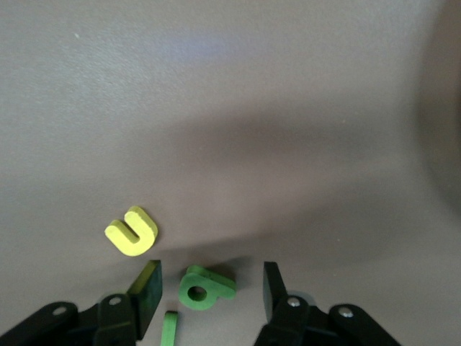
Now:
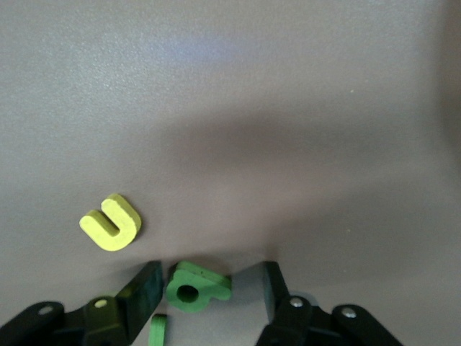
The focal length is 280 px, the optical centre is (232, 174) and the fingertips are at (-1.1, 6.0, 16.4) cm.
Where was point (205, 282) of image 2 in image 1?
[213, 283]
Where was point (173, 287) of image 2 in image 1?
[184, 288]
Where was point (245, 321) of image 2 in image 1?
[247, 317]
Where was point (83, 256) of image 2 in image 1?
[106, 260]
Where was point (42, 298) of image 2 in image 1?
[58, 298]
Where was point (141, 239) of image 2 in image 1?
[157, 245]
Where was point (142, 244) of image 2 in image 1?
[158, 249]
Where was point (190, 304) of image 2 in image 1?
[199, 302]
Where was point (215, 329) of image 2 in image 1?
[220, 324]
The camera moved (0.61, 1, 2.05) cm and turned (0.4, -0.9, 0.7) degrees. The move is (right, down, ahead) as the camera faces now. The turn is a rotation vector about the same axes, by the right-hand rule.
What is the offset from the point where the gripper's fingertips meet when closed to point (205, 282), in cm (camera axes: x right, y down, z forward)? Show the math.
Match in image 1: (213, 283)
Lens distortion: small
Corrected for the turn = (213, 283) rotated by (-0.4, 0.9, -0.7) degrees = (219, 285)
Disparity in x = 219 - 205 = 14 px
Pixels from centre = 219 - 232 = -13 px
Depth = (focal length * move right - pixels from centre * move ahead) / disparity = (280 * 0.61 - (-13) * 2.05) / 14 = (170.8 - (-26.65)) / 14 = 197.45 / 14 = 14.1 cm
Right of the camera = (x - centre x) * depth / focal length = (205 - 232) * 14.1 / 280 = -1.4 cm
Down from the camera = (y - centre y) * depth / focal length = (282 - 174) * 14.1 / 280 = 5.4 cm
Offset = (right, down, depth) - fingertips = (-1.4, 5.4, 14.1) - (-1.1, 6.0, 16.4) = (-0.3, -0.6, -2.3) cm
Would closing now pinch that exact spot? yes
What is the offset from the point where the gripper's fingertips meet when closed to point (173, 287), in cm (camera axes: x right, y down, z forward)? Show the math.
Match in image 1: (184, 288)
Lens distortion: small
Corrected for the turn = (184, 288) rotated by (-0.4, 0.9, -0.7) degrees = (190, 291)
Disparity in x = 190 - 173 = 17 px
Pixels from centre = 190 - 232 = -42 px
Depth = (focal length * move right - pixels from centre * move ahead) / disparity = (280 * 0.61 - (-42) * 2.05) / 17 = (170.8 - (-86.1)) / 17 = 256.9 / 17 = 15.1 cm
Right of the camera = (x - centre x) * depth / focal length = (173 - 232) * 15.1 / 280 = -3.2 cm
Down from the camera = (y - centre y) * depth / focal length = (287 - 174) * 15.1 / 280 = 6.1 cm
Offset = (right, down, depth) - fingertips = (-3.2, 6.1, 15.1) - (-1.1, 6.0, 16.4) = (-2.1, 0.1, -1.3) cm
Would closing now pinch that exact spot? maybe
